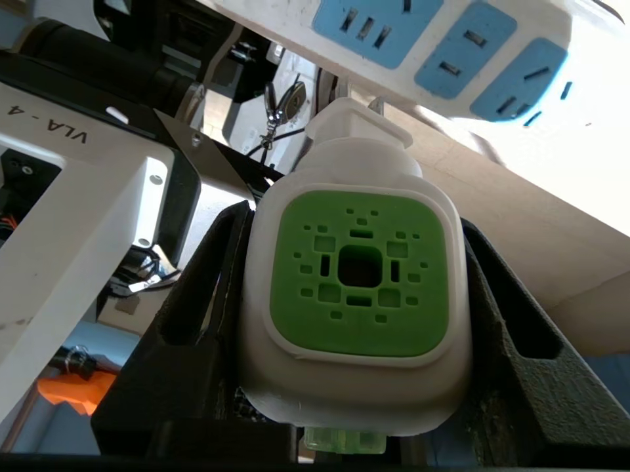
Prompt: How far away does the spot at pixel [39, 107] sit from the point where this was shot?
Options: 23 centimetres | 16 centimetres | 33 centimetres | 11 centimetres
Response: 33 centimetres

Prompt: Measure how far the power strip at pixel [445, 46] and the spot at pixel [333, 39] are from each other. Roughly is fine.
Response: 4 centimetres

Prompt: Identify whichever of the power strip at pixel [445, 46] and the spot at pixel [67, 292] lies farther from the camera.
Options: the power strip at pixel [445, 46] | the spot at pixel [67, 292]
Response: the spot at pixel [67, 292]

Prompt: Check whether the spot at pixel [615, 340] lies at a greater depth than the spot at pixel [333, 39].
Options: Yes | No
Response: Yes

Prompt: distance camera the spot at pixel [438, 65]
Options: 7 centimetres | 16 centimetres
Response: 16 centimetres

